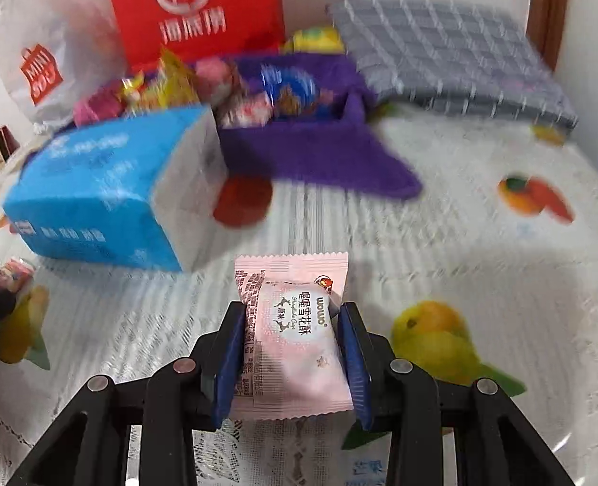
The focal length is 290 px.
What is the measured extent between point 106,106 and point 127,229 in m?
0.20

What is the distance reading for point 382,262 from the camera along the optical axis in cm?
14.8

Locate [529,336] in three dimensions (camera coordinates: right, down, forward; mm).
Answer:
(117, 48, 110)

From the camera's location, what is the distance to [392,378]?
73 mm

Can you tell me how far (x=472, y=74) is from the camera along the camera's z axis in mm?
262

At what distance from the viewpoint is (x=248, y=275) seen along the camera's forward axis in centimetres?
13.2

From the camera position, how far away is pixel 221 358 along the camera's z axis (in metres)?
0.08

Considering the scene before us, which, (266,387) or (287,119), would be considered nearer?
(266,387)

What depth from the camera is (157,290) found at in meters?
0.14

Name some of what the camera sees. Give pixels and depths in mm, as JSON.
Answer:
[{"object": "pink pastry packet", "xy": [294, 340], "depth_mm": 97}]

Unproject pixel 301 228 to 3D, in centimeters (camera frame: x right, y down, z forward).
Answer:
(0.1, -0.8, 16.6)

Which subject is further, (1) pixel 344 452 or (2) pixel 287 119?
(2) pixel 287 119

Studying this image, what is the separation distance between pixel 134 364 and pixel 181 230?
0.234ft

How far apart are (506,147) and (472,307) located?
188 millimetres

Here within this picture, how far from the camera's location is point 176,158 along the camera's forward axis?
13.0 centimetres

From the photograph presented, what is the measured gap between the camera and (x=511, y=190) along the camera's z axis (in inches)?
7.02

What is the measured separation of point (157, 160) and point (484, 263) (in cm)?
17.8

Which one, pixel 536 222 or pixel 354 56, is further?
pixel 354 56
